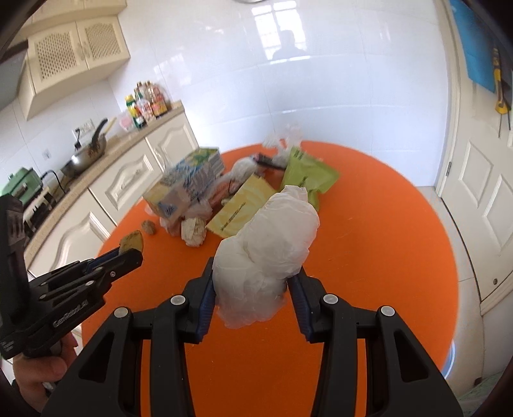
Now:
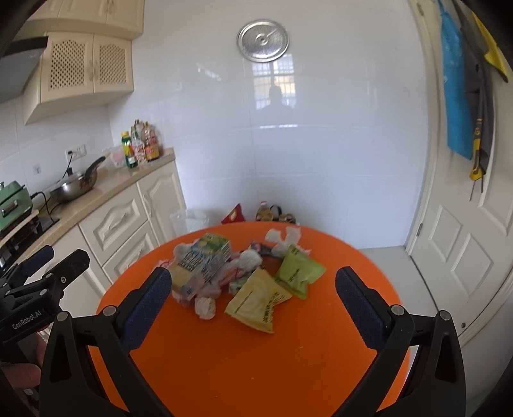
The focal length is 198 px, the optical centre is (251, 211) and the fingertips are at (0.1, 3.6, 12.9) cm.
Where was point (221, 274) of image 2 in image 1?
[211, 190]
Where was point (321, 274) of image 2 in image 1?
[335, 180]
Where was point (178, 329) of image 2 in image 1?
[164, 260]
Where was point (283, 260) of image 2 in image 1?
[286, 168]
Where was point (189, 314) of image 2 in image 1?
[177, 243]
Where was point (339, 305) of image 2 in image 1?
[361, 221]
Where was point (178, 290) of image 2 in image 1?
[160, 213]
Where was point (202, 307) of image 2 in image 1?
[187, 229]
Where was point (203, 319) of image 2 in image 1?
[190, 245]
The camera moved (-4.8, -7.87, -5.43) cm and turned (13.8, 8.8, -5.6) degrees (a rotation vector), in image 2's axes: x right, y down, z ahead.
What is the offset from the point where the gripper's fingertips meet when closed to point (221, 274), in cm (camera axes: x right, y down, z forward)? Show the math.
Same point in image 1: (211, 190)
Lens distortion: small
Corrected for the turn = (211, 190) rotated by (-13.8, -8.8, 5.6) degrees = (178, 233)
Parallax in x = 178 - 221 = -43 px
Pixels from centre = 178 - 251 = -73 px
Depth = (focal length · move right - pixels from centre · move ahead) / parallax = (198 · (-4.8) - (-73) · (-5.43)) / (-43) = (-950.4 - 396.39) / (-43) = -1346.79 / (-43) = 31.3 cm
Right of the camera ≈ -5.1 cm
Down from the camera ≈ 10.5 cm
Offset = (right, down, depth) - fingertips = (-5.1, 10.5, 31.3) - (0.1, 3.6, 12.9) = (-5.2, 6.9, 18.4) cm
If I closed now, would that point be between the fingertips? no
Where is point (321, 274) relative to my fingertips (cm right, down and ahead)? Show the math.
Same point in image 1: (335, 180)
Lens distortion: too large to triangulate
Estimated depth ≈ 31.3 cm
Right of the camera ≈ 12.0 cm
Down from the camera ≈ 10.9 cm
Offset = (right, down, depth) - fingertips = (12.0, 10.9, 31.3) - (0.1, 3.6, 12.9) = (11.9, 7.3, 18.4) cm
If I closed now, would that point be between the fingertips? no
